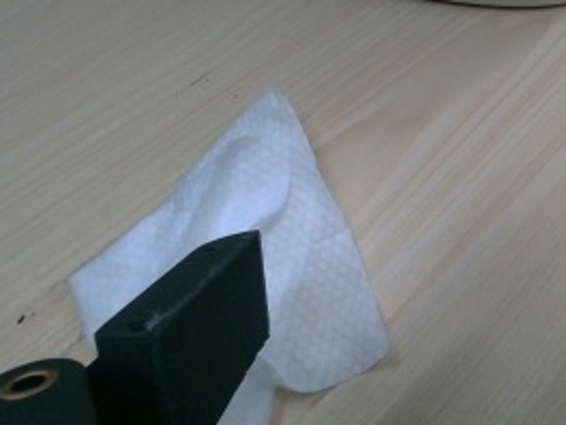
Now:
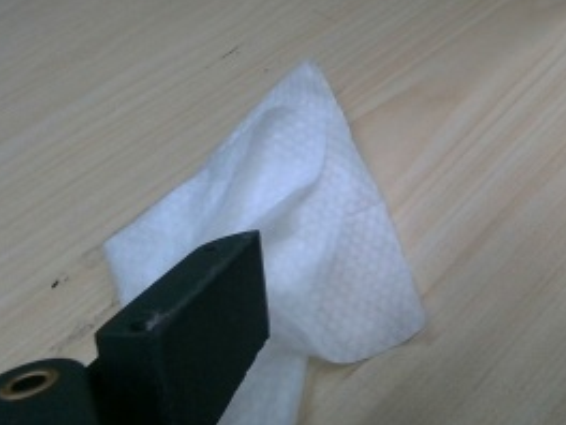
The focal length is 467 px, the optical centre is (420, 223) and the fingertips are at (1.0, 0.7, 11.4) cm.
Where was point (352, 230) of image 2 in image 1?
[318, 258]
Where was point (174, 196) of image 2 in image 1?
[140, 228]
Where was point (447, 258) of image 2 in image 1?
[412, 283]
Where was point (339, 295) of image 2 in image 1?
[306, 323]
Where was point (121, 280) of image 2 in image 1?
[86, 314]
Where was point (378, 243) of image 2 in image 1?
[344, 270]
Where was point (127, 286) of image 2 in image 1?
[93, 321]
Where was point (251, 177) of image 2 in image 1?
[217, 207]
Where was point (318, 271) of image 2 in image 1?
[284, 300]
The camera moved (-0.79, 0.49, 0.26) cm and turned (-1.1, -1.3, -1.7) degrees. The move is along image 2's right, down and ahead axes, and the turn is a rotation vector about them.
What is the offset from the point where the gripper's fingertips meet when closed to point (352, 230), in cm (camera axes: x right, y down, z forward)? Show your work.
Match in image 1: (318, 258)
Lens distortion: small
Corrected for the turn = (318, 258) rotated by (1.1, 1.3, 1.7) degrees = (328, 246)
Shift in x = 328 − 352 = -24 px
Pixels from centre = 328 − 420 = -92 px
Depth = (focal length × move right − pixels from centre × move ahead) / shift = (467 × (-0.79) − (-92) × 0.26) / (-24) = (-368.93 − (-23.92)) / (-24) = -345.01 / (-24) = 14.4 cm
Right of the camera = (x − centre x) × depth / focal length = (352 − 420) × 14.4 / 467 = -2.1 cm
Down from the camera = (y − centre y) × depth / focal length = (230 − 223) × 14.4 / 467 = 0.2 cm
Offset = (right, down, depth) − fingertips = (-2.1, 0.2, 14.4) − (1.0, 0.7, 11.4) = (-3.1, -0.5, 3.0) cm
Between the fingers? no
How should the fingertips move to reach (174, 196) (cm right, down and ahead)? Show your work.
Match in image 1: (140, 228)
Lens distortion: small
Corrected for the turn = (140, 228) rotated by (1.1, 1.3, 1.7) degrees = (154, 211)
Shift in x = 154 − 174 = -20 px
Pixels from centre = 154 − 420 = -266 px
Depth = (focal length × move right − pixels from centre × move ahead) / shift = (467 × (-0.79) − (-266) × 0.26) / (-20) = (-368.93 − (-69.16)) / (-20) = -299.77 / (-20) = 15.0 cm
Right of the camera = (x − centre x) × depth / focal length = (174 − 420) × 15.0 / 467 = -7.9 cm
Down from the camera = (y − centre y) × depth / focal length = (196 − 223) × 15.0 / 467 = -0.9 cm
Offset = (right, down, depth) − fingertips = (-7.9, -0.9, 15.0) − (1.0, 0.7, 11.4) = (-8.9, -1.6, 3.6) cm
Between the fingers? no
